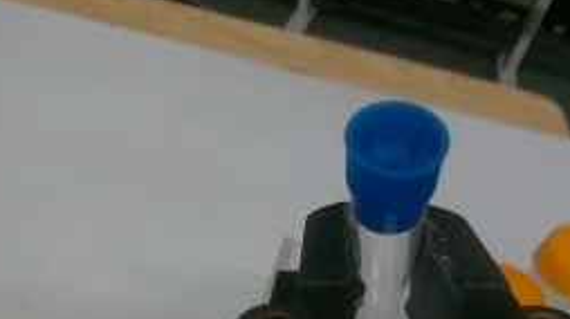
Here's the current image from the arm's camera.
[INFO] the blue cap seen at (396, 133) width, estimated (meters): 0.012
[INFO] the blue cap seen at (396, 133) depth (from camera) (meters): 0.066
